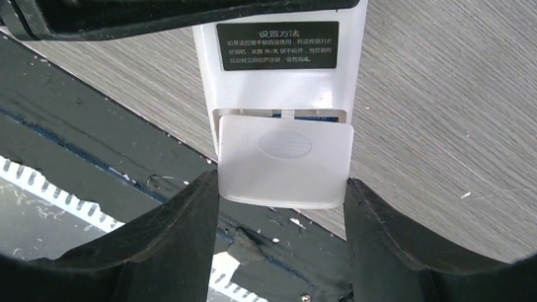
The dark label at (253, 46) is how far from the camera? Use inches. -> The camera is 4.8 inches from the dark label at (253, 46).
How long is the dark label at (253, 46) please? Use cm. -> I'd put the dark label at (253, 46) at 3.6 centimeters.
